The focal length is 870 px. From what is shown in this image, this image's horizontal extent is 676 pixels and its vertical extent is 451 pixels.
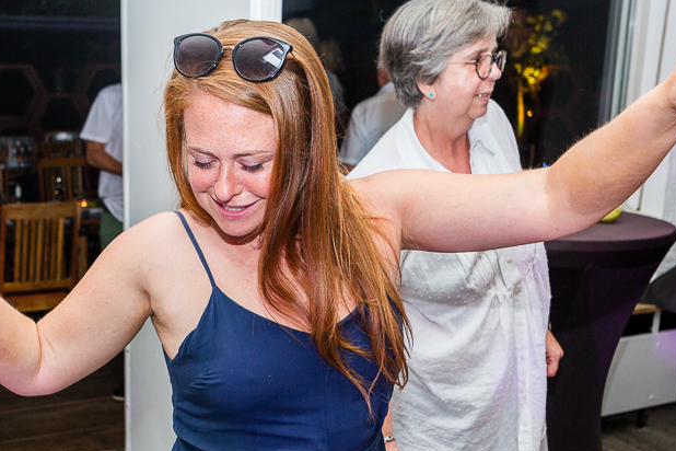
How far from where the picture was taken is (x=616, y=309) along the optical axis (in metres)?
2.23

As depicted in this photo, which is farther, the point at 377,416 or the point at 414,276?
the point at 414,276

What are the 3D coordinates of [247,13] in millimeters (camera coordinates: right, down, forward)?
(-217, -506, 2106)

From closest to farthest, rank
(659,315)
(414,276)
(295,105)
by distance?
(295,105), (414,276), (659,315)

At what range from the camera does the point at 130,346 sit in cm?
290

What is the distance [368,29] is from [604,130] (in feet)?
21.9

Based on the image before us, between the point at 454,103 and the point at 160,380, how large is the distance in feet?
4.40

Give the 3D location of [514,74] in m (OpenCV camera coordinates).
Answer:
(0.89, -0.76, 4.51)

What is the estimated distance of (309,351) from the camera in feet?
3.74

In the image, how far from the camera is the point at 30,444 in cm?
352

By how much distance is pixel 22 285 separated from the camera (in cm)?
429

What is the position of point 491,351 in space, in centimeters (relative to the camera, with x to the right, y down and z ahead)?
(32, 26, 183)

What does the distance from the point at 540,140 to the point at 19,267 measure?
2.70 m

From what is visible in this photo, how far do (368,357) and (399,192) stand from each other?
271 millimetres

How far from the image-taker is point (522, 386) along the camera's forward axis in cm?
189

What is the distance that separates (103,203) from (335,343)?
3323 mm

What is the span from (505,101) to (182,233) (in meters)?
3.50

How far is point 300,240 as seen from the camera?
3.89 feet

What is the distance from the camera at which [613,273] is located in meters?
2.15

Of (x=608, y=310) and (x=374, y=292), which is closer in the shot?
(x=374, y=292)

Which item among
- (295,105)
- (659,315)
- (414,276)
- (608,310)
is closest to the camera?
(295,105)

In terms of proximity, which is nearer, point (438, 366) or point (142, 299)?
point (142, 299)

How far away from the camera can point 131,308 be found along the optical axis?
1.15m
